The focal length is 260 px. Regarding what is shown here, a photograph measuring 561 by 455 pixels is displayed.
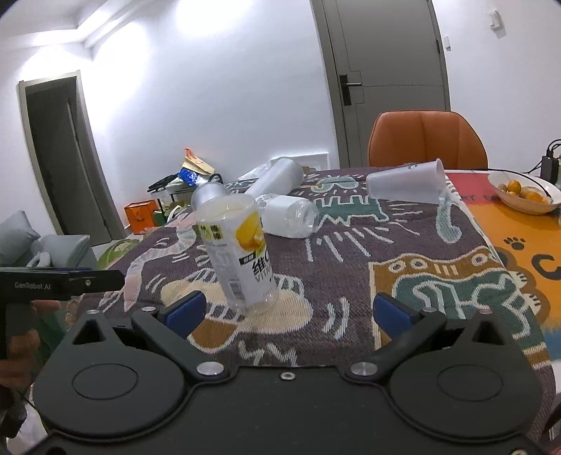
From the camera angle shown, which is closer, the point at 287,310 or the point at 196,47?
the point at 287,310

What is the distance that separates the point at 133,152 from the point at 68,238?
1244mm

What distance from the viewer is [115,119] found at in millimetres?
2079

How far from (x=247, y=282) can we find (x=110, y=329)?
19.3cm

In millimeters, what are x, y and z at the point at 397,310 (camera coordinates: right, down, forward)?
(48, 34, 103)

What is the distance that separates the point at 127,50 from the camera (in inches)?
66.86

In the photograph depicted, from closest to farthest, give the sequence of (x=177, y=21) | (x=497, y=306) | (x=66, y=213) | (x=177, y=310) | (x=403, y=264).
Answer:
(x=177, y=310) < (x=497, y=306) < (x=403, y=264) < (x=177, y=21) < (x=66, y=213)

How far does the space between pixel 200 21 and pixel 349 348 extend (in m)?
2.375

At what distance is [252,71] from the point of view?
168.9 centimetres

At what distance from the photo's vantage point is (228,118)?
6.278ft

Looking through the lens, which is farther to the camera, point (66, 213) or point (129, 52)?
point (66, 213)

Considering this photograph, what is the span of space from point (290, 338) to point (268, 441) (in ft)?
0.741

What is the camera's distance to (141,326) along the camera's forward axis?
0.073 m

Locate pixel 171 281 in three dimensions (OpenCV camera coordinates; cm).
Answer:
(-18.0, 7.6, 37.3)

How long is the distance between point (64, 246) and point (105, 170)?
1410 millimetres

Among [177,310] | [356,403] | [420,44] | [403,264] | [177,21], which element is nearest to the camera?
[356,403]

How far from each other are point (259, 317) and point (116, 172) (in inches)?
114.74

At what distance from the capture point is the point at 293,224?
1.333 feet

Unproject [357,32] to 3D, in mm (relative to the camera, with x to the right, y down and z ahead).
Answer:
(485, -1393, 1381)

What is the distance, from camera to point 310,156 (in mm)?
1899

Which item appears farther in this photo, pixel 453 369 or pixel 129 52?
pixel 129 52

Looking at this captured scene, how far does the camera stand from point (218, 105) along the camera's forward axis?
1.872 meters

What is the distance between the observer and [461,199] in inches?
16.93
